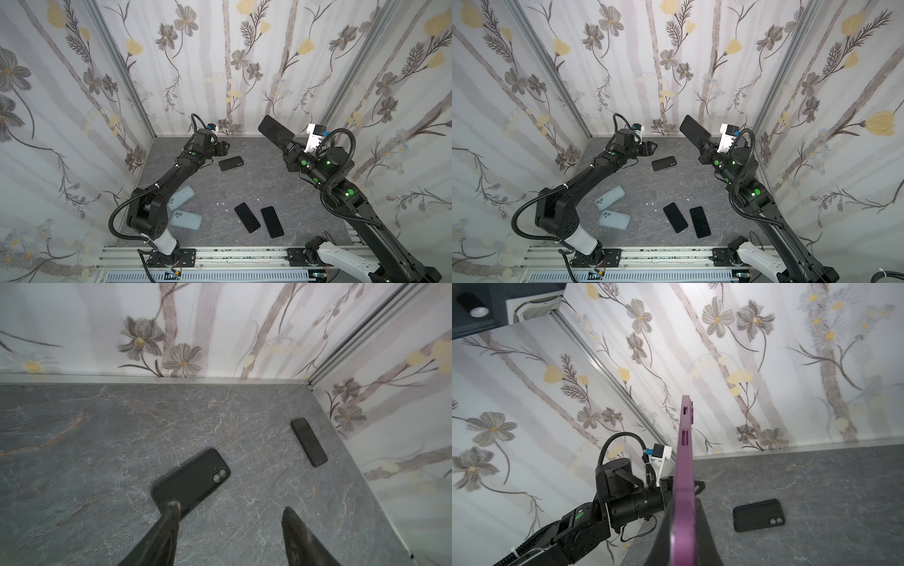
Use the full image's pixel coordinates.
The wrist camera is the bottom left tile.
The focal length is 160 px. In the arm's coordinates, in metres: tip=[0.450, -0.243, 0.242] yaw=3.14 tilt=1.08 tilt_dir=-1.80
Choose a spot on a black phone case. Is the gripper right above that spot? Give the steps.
Black phone case: pixel (192, 482)
Going straight down, the gripper lands at: (177, 525)
Gap right in the image ≈ 0.017 m
Gap up in the image ≈ 0.068 m
Image right, in the arm's axes = (cos(yaw), sin(yaw)) = (cos(3.14), sin(3.14)) = (-1.000, 0.002)
Image up, in the arm's axes = (-sin(yaw), cos(yaw)) = (-0.002, -1.000)
Move = gap right × image right + gap up × image up = 0.017 × (-1.000, 0.002) + 0.068 × (-0.002, -1.000) = (-0.017, -0.068) m
Goal = tip + move = (0.450, -0.243) + (-0.017, -0.068) = (0.433, -0.311) m
Length of the move = √((-0.017)² + (-0.068)²) = 0.070 m
Lined up (within 0.02 m)? 0.070 ≥ 0.02, so no
